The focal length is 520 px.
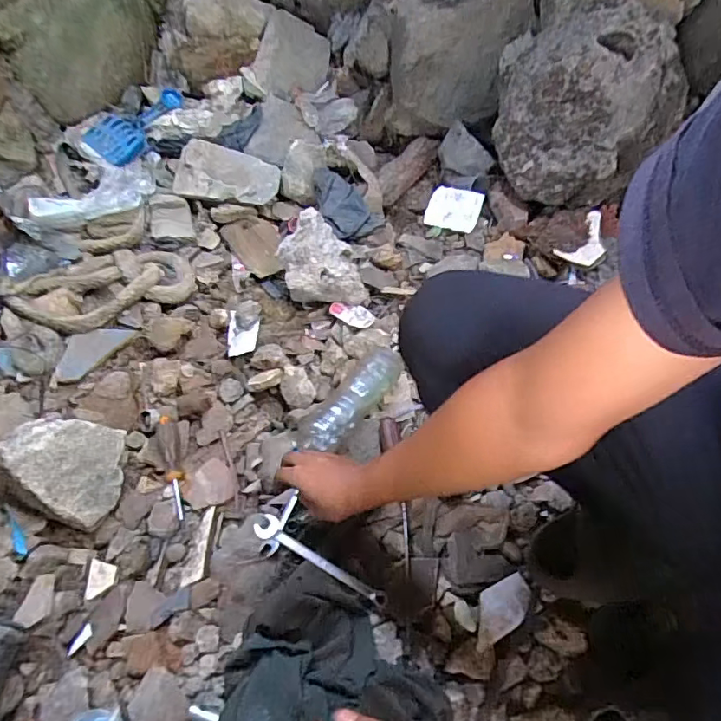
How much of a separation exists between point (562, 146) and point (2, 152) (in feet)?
3.147

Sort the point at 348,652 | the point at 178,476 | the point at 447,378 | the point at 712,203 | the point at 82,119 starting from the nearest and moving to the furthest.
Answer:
the point at 712,203, the point at 447,378, the point at 348,652, the point at 178,476, the point at 82,119

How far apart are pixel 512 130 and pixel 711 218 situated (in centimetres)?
79.1

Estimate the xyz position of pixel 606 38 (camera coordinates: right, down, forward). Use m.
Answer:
(0.390, -0.512, 0.827)

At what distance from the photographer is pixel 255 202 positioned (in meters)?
1.013

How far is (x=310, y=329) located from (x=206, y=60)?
64.2cm

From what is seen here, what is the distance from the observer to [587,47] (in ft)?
2.742

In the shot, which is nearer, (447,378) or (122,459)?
(447,378)

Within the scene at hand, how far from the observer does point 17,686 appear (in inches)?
23.55

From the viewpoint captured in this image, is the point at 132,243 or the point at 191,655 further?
the point at 132,243

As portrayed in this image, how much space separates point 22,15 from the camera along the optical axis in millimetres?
873

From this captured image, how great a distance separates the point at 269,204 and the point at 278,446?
0.506m

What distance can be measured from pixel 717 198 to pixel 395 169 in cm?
89.5

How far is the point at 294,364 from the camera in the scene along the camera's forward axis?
0.857 metres

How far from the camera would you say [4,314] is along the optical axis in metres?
0.816

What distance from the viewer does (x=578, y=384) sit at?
1.017ft

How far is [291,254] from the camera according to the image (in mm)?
863

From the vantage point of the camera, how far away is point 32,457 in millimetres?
649

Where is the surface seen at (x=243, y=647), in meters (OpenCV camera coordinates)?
(-0.132, 0.325, 0.591)

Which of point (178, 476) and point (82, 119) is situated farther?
point (82, 119)

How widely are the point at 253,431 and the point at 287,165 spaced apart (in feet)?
1.840

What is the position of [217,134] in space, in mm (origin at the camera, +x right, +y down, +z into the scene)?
(-293, -461, 1069)

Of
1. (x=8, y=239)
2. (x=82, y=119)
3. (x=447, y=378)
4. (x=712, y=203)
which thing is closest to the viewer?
(x=712, y=203)
